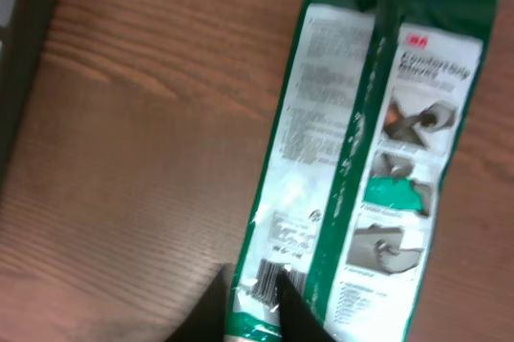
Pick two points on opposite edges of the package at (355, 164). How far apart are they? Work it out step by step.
Actual size: about 12.7 cm
Endpoints: (270, 143), (440, 186)
Apparent size = sqrt((440 - 270)^2 + (186 - 143)^2) = 175 px
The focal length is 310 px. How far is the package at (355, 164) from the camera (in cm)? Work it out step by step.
Depth = focal length * actual size / apparent size = 310 * 12.7 / 175 = 22.5 cm
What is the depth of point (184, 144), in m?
0.254
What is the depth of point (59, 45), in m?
0.265
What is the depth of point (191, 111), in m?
0.253
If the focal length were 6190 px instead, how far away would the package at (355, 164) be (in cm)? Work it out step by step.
Depth = focal length * actual size / apparent size = 6190 * 12.7 / 175 = 449.2 cm
